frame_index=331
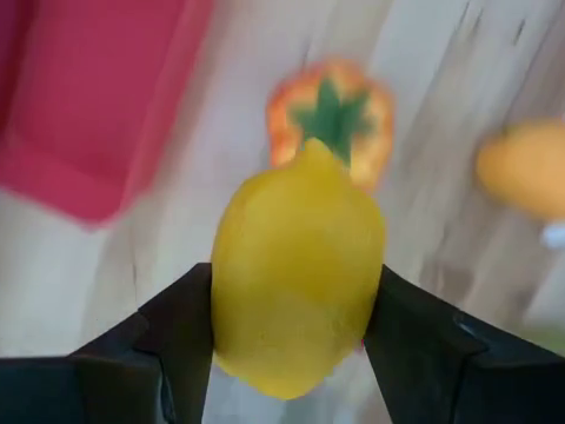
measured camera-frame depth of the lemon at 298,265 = 3.4 inches
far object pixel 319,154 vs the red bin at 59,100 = the red bin at 59,100
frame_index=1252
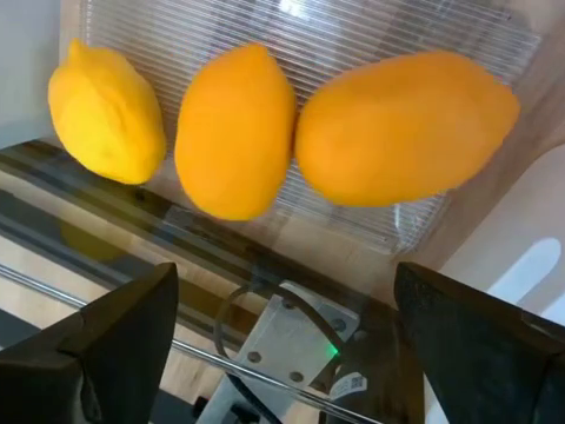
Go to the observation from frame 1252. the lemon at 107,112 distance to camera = 6.5 inches
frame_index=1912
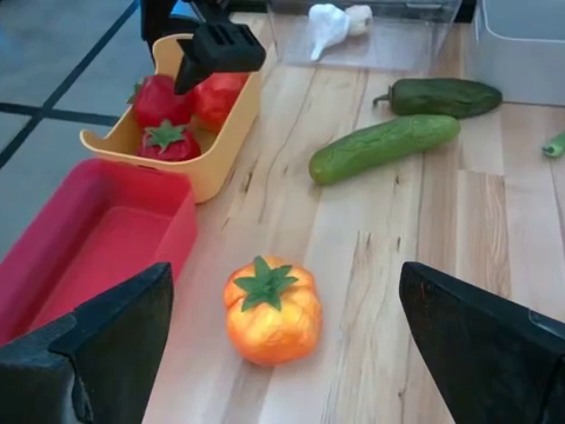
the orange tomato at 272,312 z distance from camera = 10.3 inches
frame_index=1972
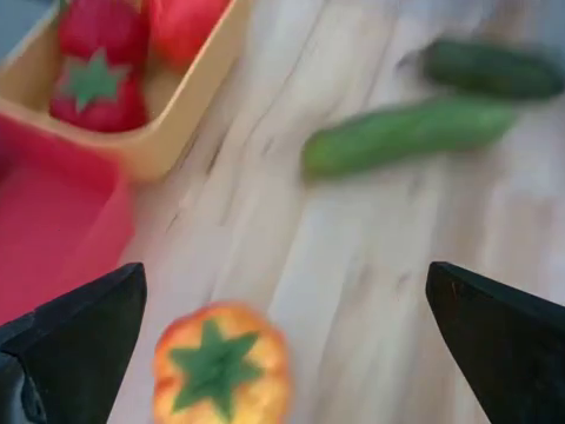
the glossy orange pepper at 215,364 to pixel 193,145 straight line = 7.0 inches
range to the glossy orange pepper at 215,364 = 7.1 inches
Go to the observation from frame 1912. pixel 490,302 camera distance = 3.2 inches
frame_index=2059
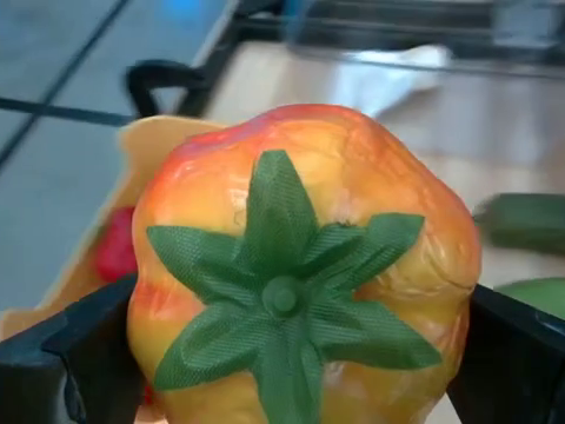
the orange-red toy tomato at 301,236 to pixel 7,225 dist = 66.7 inches
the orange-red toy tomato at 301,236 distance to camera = 2.4 inches
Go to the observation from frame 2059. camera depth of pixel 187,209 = 2.5 inches
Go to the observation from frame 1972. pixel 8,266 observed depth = 9.7 inches
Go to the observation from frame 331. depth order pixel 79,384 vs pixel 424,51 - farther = pixel 424,51
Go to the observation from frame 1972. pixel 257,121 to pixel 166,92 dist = 3.1 inches
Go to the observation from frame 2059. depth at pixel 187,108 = 15.6 inches
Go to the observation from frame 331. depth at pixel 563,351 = 11.5 inches
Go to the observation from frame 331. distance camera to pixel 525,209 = 9.5 inches
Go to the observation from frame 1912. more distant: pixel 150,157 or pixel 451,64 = pixel 451,64
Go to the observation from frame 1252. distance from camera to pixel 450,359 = 3.3 inches
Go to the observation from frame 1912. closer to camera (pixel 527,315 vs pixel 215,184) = pixel 527,315
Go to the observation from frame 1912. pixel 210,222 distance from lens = 15.3 inches
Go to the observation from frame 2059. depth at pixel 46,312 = 9.7 inches
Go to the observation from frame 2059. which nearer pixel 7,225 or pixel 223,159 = pixel 223,159
